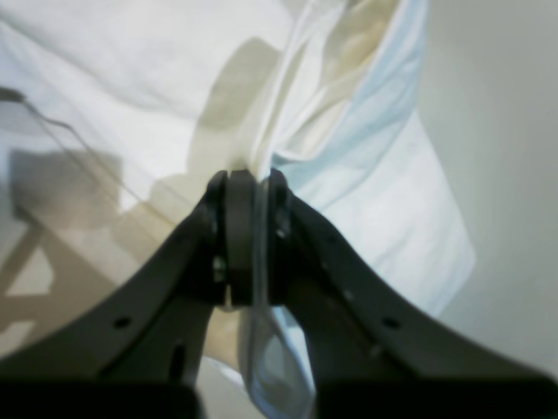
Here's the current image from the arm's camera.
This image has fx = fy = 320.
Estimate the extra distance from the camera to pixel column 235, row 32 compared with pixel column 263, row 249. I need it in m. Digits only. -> 0.080
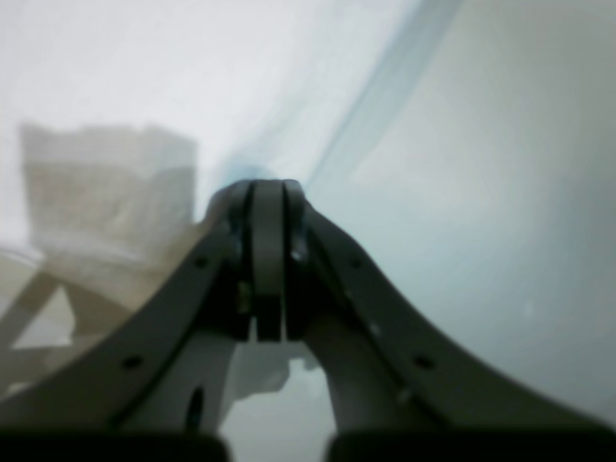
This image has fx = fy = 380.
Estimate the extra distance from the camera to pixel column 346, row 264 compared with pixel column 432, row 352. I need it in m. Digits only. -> 0.022
